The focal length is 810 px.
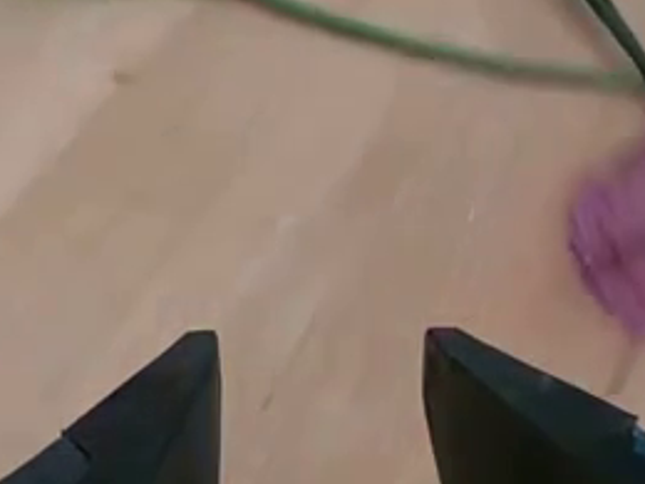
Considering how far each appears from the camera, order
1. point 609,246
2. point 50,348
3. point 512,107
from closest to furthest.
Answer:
point 50,348 → point 609,246 → point 512,107

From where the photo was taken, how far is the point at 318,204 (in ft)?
0.882

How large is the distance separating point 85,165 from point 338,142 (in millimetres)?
86

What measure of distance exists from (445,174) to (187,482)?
0.727 ft

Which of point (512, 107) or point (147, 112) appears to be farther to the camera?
point (512, 107)

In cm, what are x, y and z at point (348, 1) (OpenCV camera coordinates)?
(0.9, -8.9, 29.9)

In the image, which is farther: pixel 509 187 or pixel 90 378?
pixel 509 187

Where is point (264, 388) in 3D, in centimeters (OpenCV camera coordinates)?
(-1.8, 4.4, 24.3)

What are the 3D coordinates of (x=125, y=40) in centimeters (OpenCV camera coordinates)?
(-6.7, -6.7, 26.4)

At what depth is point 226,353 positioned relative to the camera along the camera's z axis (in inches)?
9.56

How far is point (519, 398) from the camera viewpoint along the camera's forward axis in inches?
3.32

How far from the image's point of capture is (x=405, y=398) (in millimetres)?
258

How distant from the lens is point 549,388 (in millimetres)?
86

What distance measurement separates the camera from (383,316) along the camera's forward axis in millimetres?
264

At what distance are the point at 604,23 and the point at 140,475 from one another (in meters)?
0.315

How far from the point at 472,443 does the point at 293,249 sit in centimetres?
17.4

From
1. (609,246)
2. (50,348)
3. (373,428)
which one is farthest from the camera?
(609,246)

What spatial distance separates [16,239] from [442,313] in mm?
139

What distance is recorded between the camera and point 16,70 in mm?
248

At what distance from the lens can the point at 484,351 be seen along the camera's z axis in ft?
0.315

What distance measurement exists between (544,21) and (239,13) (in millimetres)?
125

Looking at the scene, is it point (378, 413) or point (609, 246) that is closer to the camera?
point (378, 413)

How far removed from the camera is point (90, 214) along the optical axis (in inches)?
9.52
